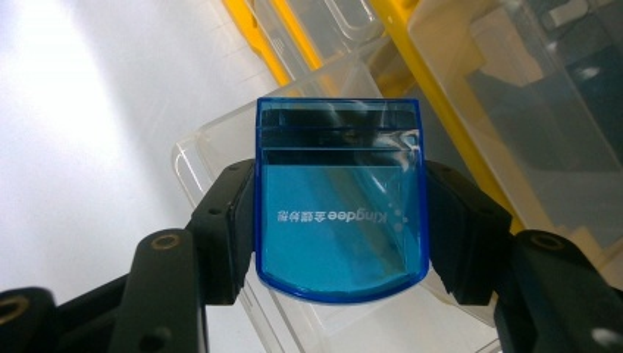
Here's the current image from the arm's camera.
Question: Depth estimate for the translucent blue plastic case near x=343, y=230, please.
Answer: 0.082 metres.

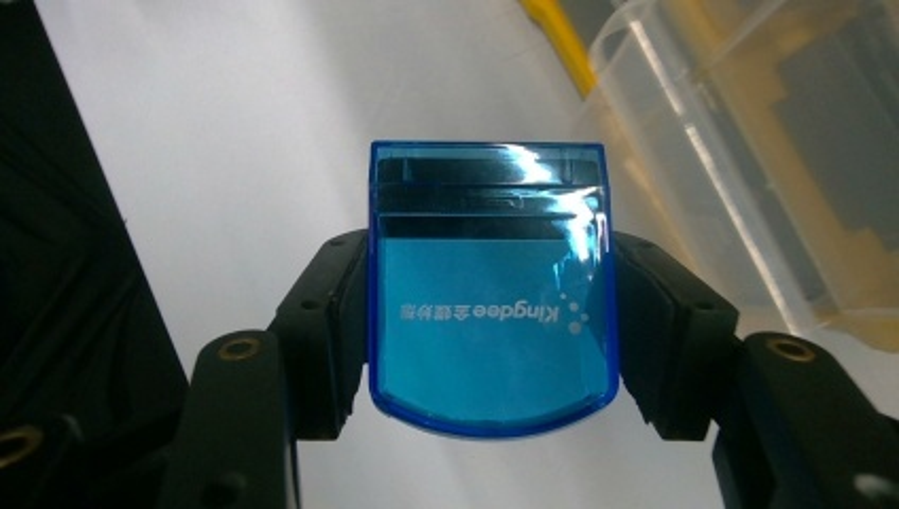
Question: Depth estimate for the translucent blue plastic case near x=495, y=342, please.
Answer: 0.079 metres.

